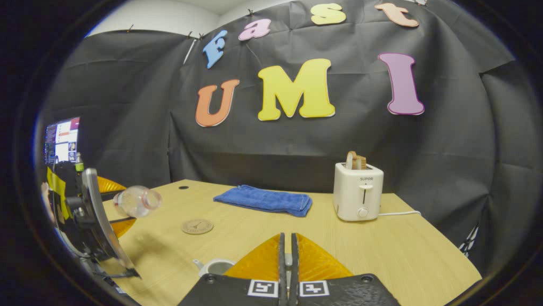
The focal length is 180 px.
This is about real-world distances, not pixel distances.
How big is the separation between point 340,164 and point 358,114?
0.23m

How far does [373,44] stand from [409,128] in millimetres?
462

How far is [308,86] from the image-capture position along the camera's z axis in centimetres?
66.1

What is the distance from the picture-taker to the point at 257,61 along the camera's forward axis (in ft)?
2.62

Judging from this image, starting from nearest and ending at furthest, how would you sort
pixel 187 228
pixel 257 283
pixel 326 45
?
pixel 257 283, pixel 187 228, pixel 326 45

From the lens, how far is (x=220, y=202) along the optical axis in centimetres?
59.2

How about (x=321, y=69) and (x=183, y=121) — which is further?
(x=183, y=121)

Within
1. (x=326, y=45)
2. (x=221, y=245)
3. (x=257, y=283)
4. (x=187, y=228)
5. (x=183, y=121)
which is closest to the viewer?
(x=257, y=283)

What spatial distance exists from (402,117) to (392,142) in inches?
4.64

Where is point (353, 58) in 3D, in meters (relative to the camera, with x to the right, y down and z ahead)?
(0.334, -0.467, 0.554)

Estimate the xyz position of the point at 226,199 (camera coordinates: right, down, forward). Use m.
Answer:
(-0.167, 0.190, 0.588)

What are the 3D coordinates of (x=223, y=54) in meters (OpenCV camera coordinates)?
(-0.347, -0.755, 0.932)

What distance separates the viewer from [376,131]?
53.2cm

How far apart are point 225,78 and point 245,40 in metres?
0.33

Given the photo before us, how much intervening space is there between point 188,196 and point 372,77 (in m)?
0.93

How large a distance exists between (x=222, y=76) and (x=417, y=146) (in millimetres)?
1081

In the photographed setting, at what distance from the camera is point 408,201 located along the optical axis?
1.611 feet

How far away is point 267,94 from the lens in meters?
0.76

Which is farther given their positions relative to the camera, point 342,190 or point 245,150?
point 245,150

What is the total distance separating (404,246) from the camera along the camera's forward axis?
8.82 inches

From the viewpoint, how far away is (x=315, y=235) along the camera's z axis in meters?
0.36

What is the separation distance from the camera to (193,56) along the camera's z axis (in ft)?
3.51

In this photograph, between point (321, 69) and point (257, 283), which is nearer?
point (257, 283)
